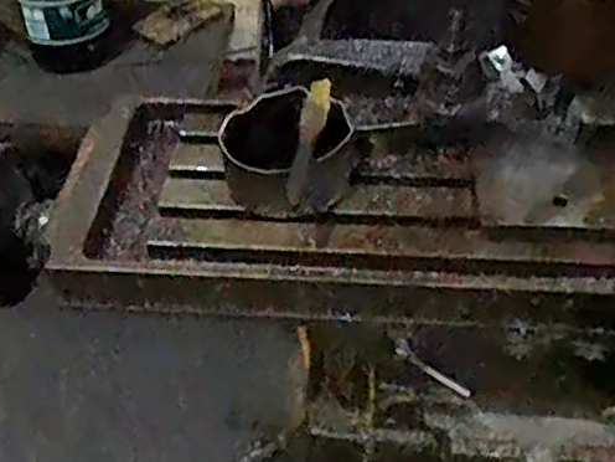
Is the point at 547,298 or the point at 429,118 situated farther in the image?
the point at 429,118

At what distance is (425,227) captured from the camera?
0.629 metres

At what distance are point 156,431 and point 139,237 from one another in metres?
0.967

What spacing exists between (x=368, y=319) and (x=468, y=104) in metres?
0.199

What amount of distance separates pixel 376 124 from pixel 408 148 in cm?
3.5

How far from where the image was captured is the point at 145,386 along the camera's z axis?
1.514 metres

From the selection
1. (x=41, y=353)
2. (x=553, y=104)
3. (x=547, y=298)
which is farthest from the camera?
(x=41, y=353)

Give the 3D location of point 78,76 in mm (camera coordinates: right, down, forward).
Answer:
(-476, -321, 1574)

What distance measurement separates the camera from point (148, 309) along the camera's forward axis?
2.085ft

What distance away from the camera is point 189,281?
62.2cm

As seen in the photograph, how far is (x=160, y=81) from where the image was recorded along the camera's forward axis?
163.5cm

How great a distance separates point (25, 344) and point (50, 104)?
50.4cm

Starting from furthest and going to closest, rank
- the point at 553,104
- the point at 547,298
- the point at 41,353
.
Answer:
the point at 41,353, the point at 553,104, the point at 547,298

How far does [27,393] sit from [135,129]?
3.077 feet

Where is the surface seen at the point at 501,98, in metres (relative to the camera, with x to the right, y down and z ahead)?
(0.164, -0.112, 0.659)

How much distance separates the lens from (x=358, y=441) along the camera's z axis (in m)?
0.750

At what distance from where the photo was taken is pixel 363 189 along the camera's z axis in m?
0.681

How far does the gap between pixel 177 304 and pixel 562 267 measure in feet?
1.009

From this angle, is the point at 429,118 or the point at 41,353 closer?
the point at 429,118

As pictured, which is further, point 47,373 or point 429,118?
point 47,373

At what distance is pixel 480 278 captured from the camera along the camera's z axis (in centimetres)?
59.8

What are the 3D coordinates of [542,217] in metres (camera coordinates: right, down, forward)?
(0.187, -0.010, 0.622)

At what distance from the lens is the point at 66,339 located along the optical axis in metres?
1.494
